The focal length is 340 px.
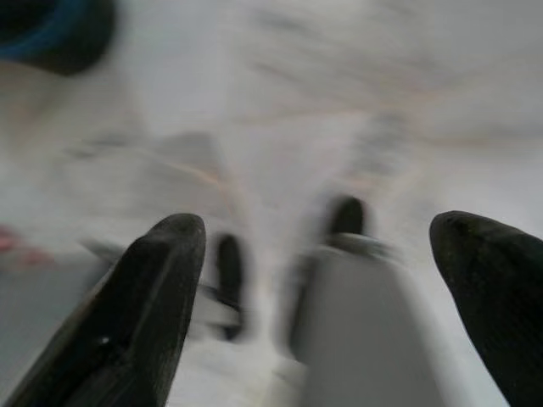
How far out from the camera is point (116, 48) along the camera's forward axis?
2.384 ft

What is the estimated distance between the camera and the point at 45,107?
759 mm

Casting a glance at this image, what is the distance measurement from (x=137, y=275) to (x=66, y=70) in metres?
0.816

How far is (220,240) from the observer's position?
643mm

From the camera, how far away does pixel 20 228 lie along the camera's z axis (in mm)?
779

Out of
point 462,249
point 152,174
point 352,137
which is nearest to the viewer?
point 462,249

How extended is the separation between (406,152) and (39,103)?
2.556 ft

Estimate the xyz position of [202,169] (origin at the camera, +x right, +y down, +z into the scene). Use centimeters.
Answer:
(-13.0, -5.9, 65.2)

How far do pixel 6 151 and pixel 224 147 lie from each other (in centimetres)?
54.0

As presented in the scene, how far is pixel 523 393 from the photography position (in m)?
0.065

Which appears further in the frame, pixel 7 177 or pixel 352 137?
pixel 7 177

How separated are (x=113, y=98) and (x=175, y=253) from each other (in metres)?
0.764

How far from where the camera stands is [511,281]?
0.067m

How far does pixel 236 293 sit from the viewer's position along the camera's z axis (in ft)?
2.115

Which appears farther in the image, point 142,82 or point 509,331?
point 142,82

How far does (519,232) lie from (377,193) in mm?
507

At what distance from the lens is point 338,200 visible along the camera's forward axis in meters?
0.584

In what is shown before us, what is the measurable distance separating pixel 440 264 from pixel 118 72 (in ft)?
2.589

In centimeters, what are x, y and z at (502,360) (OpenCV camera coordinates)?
(4.8, 3.4, 7.1)

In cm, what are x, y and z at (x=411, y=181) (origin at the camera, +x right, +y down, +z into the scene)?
(22.8, -3.1, 55.5)

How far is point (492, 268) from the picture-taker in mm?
72

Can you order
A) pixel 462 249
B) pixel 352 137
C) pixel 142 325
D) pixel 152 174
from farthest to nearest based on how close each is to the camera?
pixel 152 174 > pixel 352 137 > pixel 462 249 > pixel 142 325

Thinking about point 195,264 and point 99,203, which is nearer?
point 195,264
